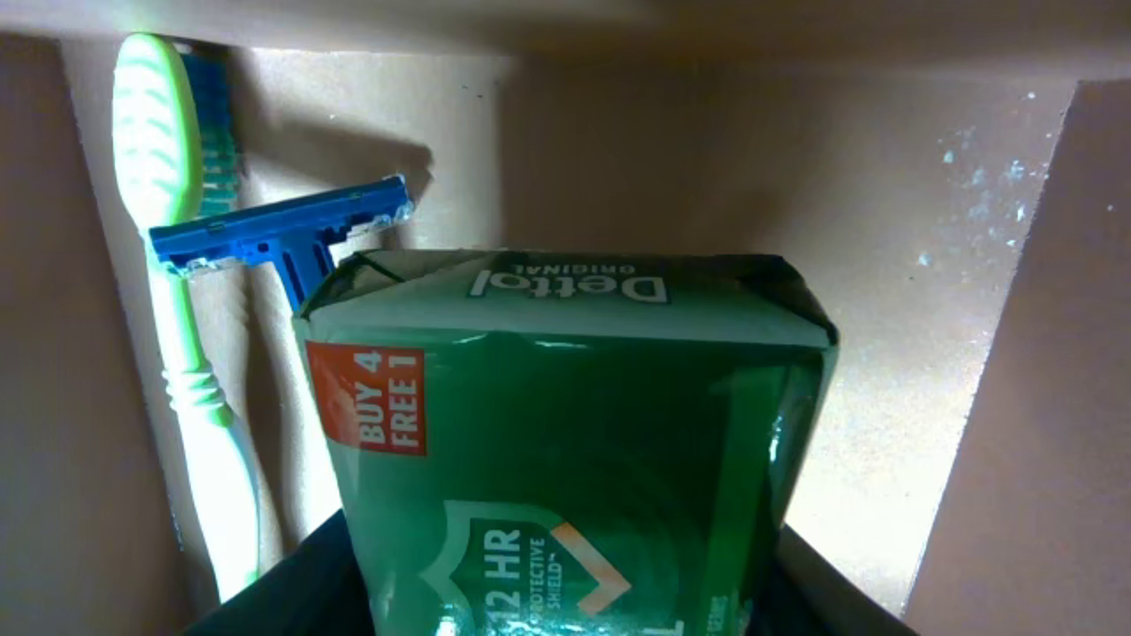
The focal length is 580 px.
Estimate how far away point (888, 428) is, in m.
0.127
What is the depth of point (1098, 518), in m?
0.095
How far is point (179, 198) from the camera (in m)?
0.094
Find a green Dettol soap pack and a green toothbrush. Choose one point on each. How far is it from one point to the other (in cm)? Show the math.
Green Dettol soap pack: pixel (568, 396), depth ≈ 5.5 cm
Green toothbrush: pixel (174, 151), depth ≈ 9.3 cm
Difference in the image plane ≈ 7.2 cm
Depth difference = 9.3 − 5.5 = 3.8 cm
Straight-line distance = √(difference in the image plane² + depth difference²) = √(7.2² + 3.8²) = 8.1 cm
